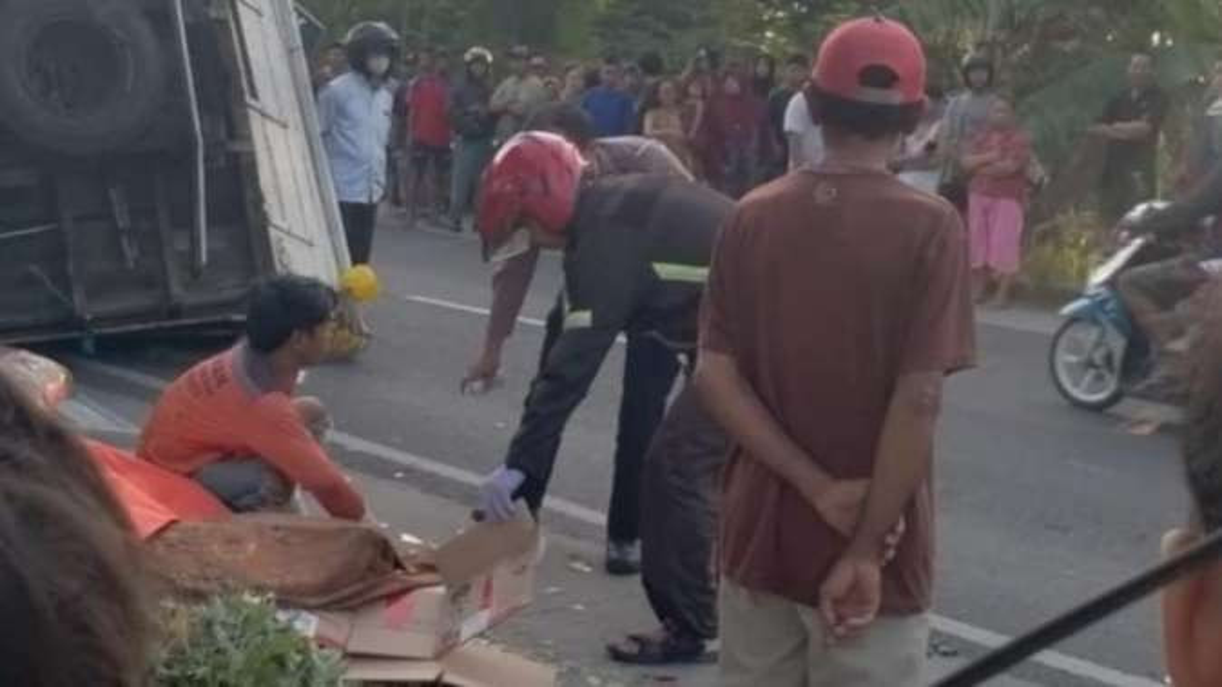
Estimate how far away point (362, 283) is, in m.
10.789
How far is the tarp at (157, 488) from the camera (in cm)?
612.5
